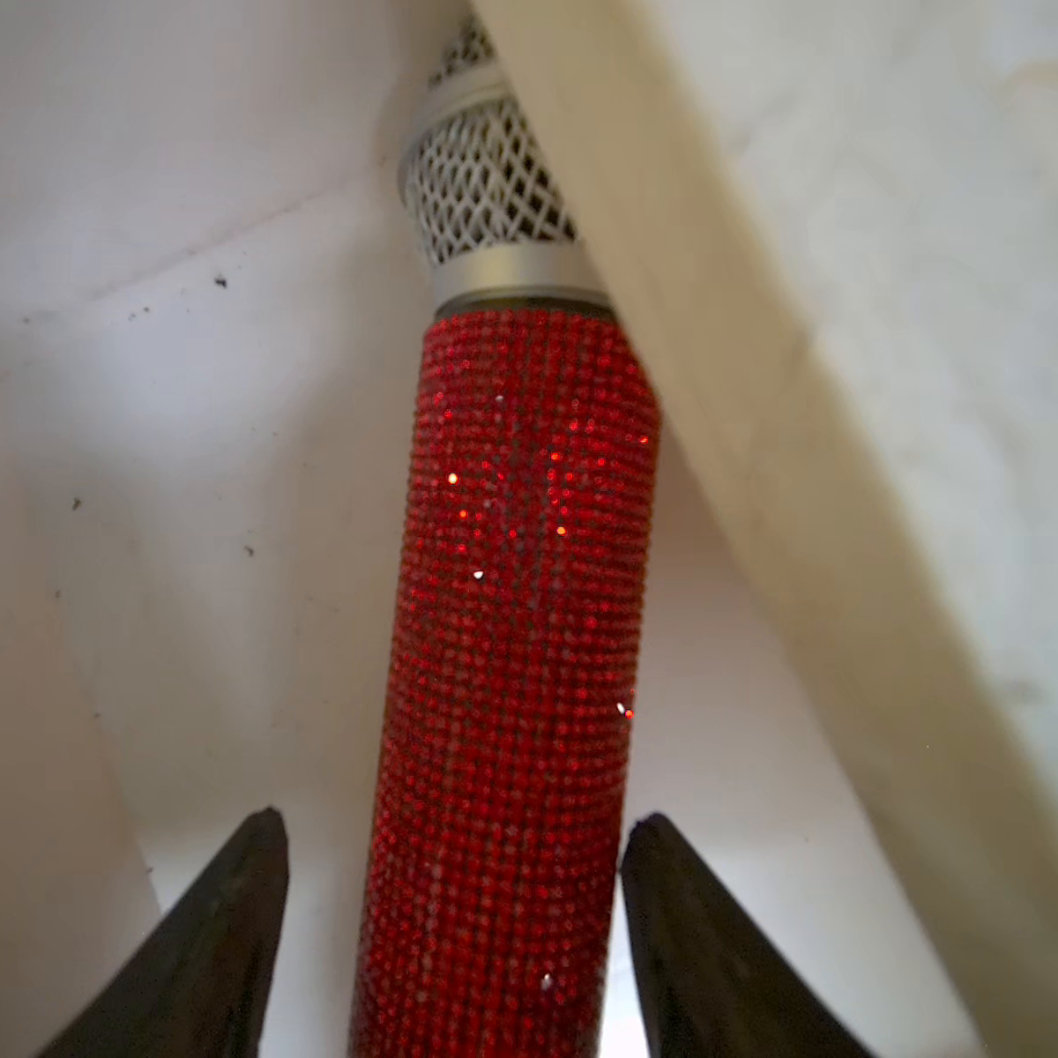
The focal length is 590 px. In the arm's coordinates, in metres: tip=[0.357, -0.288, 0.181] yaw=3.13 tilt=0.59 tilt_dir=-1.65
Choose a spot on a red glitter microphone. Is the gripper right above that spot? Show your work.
Red glitter microphone: pixel (489, 887)
Going straight down, the gripper lands at: (445, 847)
Offset right in the image ≈ 0.005 m
Offset up in the image ≈ 0.001 m
Image right, in the arm's axes = (cos(yaw), sin(yaw)) = (cos(3.13), sin(3.13)) = (-1.000, 0.012)
Image up, in the arm's axes = (-sin(yaw), cos(yaw)) = (-0.012, -1.000)
Move = offset right × image right + offset up × image up = 0.005 × (-1.000, 0.012) + 0.001 × (-0.012, -1.000) = (-0.005, -0.001) m
Goal = tip + move = (0.357, -0.288) + (-0.005, -0.001) = (0.352, -0.289) m
Distance to move = √((-0.005)² + (-0.001)²) = 0.005 m
Lined up (within 0.02 m)? 0.005 < 0.02, so yes
